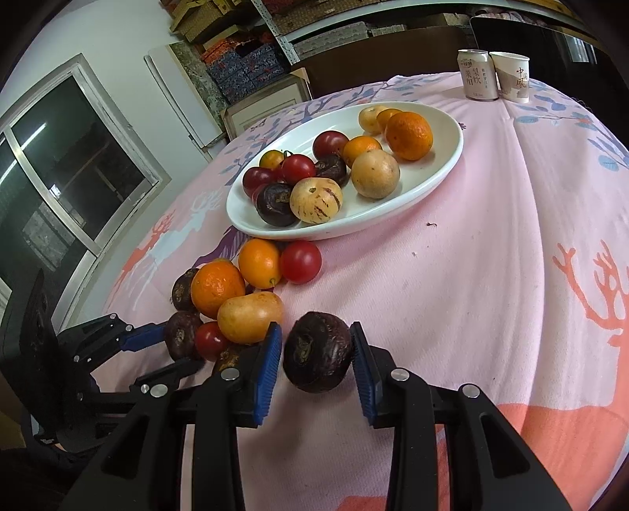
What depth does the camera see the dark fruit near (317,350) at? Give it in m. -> 0.103 m from the camera.
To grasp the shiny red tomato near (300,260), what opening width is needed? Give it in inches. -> About 1.1 in.
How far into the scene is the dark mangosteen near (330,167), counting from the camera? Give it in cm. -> Around 20.8 cm.
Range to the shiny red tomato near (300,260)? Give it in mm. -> 164 mm.
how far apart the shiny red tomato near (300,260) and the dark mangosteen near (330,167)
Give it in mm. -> I'd say 100 mm.
